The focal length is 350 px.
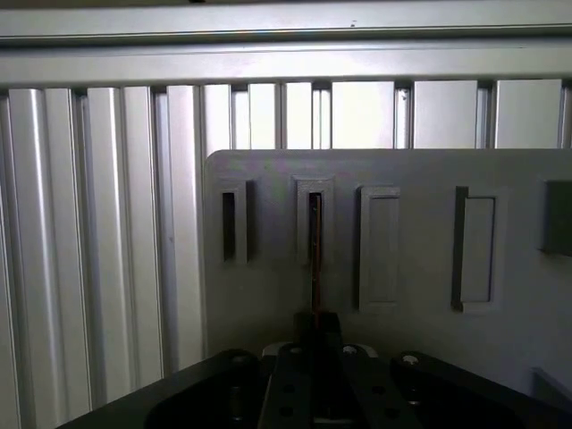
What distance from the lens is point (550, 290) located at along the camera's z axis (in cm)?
16.7

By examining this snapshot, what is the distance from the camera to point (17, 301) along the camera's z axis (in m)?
0.185

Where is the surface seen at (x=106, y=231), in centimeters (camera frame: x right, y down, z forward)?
(-9.1, 0.6, 17.8)

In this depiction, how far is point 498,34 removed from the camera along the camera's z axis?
16.7cm

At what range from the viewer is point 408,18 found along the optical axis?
0.164 metres

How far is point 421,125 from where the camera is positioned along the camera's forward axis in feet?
0.552

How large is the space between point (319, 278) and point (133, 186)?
103mm

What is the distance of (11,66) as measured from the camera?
0.561ft

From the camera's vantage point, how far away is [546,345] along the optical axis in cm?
17.0

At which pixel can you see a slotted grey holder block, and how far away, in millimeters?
(315,187), 152 millimeters

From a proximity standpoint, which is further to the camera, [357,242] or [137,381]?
[137,381]

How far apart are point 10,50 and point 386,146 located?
19.1 centimetres

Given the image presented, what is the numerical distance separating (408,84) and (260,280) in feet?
0.387

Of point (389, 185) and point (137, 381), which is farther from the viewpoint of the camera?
point (137, 381)

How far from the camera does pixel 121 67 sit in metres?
0.170

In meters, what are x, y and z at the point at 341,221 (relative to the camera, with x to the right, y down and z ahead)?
(0.026, 0.001, 0.164)

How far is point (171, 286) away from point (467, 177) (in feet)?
0.505

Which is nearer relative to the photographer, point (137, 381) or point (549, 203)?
point (549, 203)
